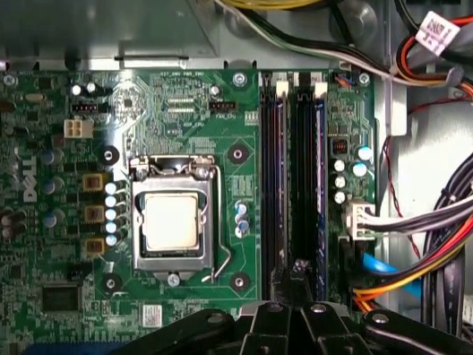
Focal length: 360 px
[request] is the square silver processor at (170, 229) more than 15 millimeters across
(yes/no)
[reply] yes
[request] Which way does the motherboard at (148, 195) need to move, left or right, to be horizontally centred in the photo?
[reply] right
